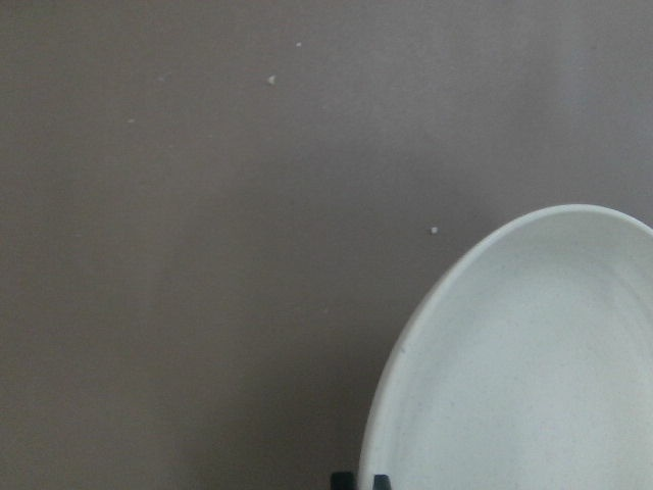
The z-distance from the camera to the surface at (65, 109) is 19.8 centimeters.
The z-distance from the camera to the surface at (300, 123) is 23.5 centimeters.
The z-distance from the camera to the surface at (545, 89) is 29.7 centimeters.
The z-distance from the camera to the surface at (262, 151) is 22.6 centimeters.
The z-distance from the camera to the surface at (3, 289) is 18.2 centimeters.
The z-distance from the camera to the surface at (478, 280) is 19.5 centimeters.
